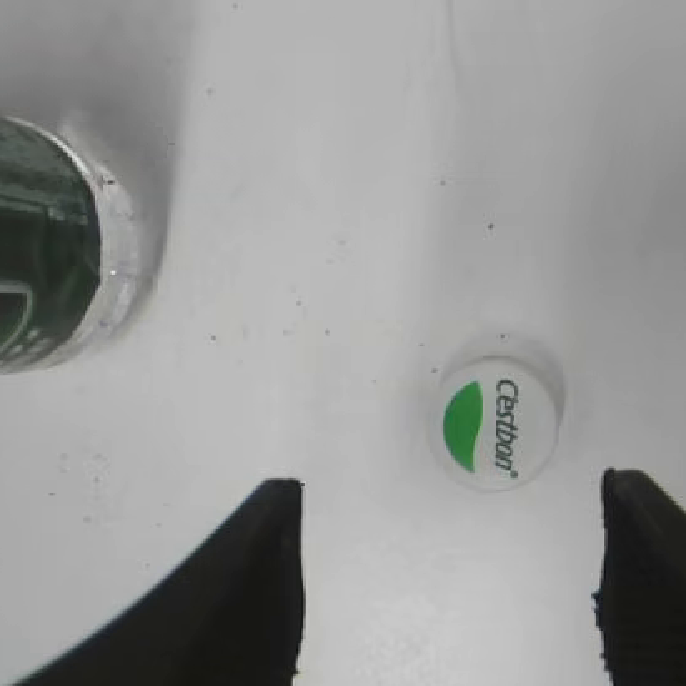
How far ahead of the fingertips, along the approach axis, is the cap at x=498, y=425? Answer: 65 mm.
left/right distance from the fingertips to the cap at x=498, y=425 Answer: 12 mm right.
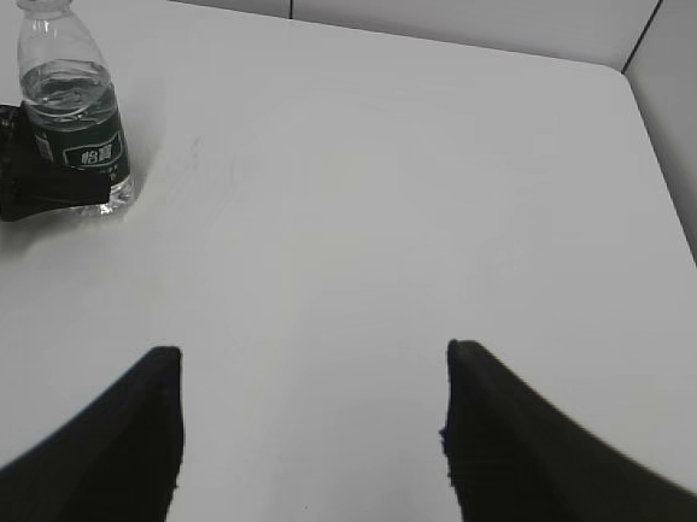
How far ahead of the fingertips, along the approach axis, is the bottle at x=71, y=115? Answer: 296 mm.
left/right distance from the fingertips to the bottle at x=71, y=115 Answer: 153 mm left.
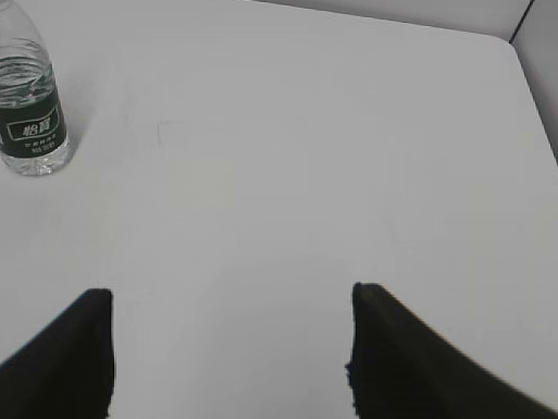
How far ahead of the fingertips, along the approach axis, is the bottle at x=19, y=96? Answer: 297 mm.
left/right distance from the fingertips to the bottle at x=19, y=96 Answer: 152 mm left.
